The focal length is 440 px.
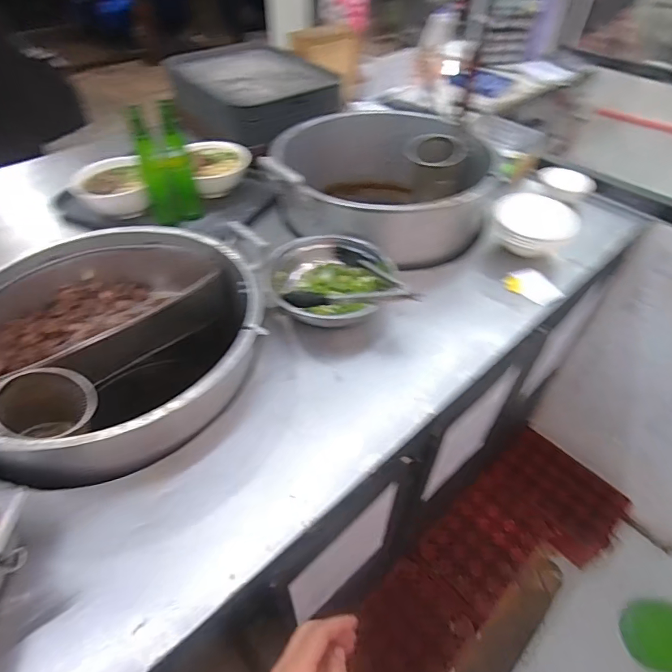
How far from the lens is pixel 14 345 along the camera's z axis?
2.488 ft

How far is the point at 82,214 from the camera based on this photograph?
0.97 meters

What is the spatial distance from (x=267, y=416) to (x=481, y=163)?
796 millimetres

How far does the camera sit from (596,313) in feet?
4.04

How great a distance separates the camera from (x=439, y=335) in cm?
77.1

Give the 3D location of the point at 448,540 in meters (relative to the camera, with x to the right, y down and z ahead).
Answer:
(0.342, 0.623, 1.339)

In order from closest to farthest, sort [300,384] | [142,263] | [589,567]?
[300,384], [142,263], [589,567]

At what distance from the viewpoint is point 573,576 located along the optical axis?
1.37 metres

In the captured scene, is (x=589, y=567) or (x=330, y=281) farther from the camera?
(x=589, y=567)

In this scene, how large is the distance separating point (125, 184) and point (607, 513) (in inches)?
66.71

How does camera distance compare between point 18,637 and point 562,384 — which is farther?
point 562,384

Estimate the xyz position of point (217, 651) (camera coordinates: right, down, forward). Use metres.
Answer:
(-0.296, 0.790, 1.098)

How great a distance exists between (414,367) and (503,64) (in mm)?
1759

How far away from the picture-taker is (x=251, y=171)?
3.457ft

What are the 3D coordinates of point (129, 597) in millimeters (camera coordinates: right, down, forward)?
(-223, 282, 474)

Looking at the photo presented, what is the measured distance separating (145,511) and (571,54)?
2339mm

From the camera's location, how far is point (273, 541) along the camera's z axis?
521mm

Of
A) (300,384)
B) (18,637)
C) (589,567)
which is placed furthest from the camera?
(589,567)

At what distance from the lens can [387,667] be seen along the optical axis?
1.12 m

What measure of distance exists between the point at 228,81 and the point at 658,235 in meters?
1.16

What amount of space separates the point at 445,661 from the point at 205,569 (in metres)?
1.00

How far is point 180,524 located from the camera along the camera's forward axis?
531mm

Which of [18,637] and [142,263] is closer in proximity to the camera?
[18,637]
